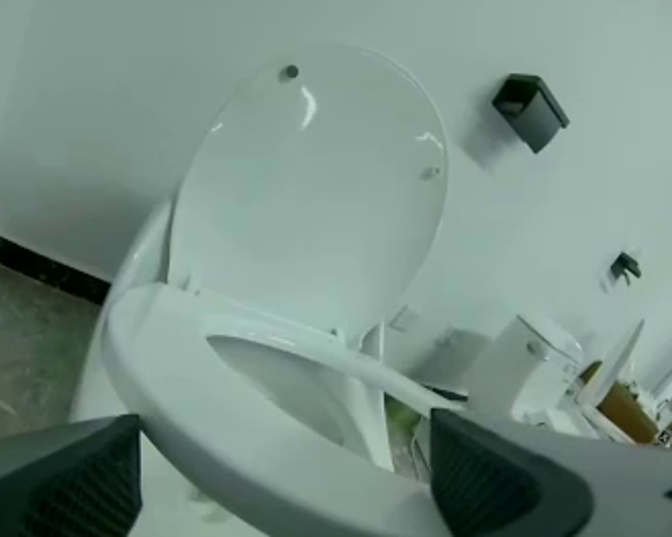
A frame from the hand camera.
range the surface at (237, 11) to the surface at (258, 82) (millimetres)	339
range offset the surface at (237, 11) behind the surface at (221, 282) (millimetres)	80
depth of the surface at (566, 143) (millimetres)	821
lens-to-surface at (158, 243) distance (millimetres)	335
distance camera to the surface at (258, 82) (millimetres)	319
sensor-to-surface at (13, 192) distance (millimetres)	502
